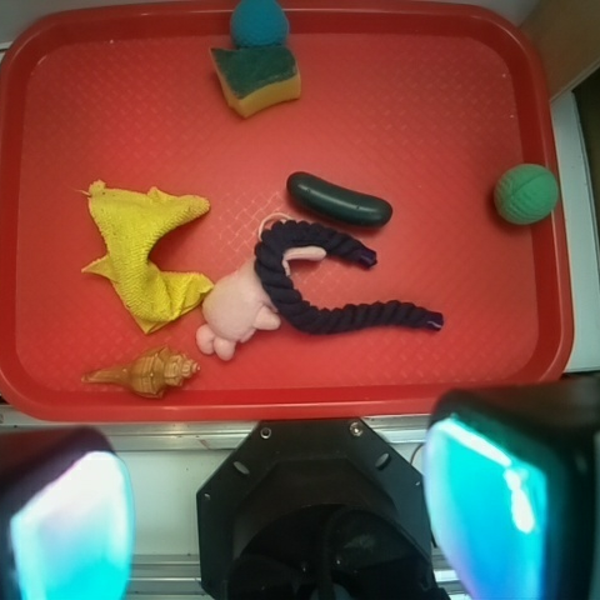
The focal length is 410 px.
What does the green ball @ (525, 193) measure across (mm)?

Around 41 mm across.

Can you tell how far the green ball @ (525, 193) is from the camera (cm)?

Maybe 26.7 cm.

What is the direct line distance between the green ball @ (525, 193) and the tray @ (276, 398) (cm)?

They're about 21.6 cm apart.

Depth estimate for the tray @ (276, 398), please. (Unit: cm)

About 27.9 cm.

